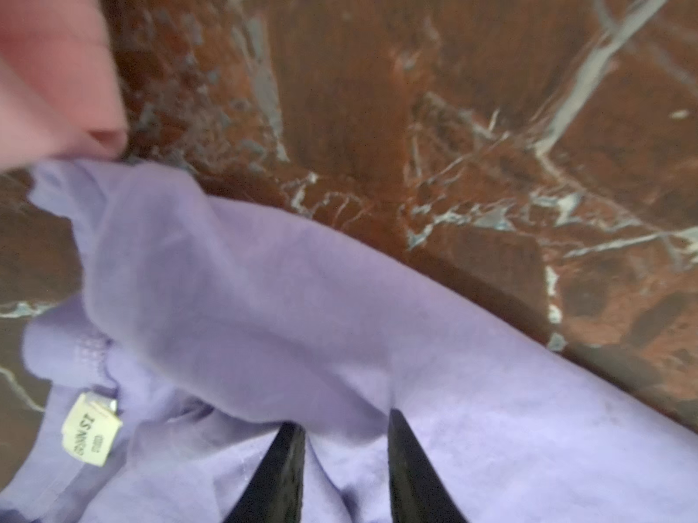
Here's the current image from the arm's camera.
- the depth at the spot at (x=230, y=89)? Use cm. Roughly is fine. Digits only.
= 7
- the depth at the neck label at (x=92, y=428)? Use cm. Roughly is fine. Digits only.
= 10
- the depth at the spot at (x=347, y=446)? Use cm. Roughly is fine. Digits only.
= 10
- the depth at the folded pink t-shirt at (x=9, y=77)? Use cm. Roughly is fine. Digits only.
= 5
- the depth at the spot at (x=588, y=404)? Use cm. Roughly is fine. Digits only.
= 9
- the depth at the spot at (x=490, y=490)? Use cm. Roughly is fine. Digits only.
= 11
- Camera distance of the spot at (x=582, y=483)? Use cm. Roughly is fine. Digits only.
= 10
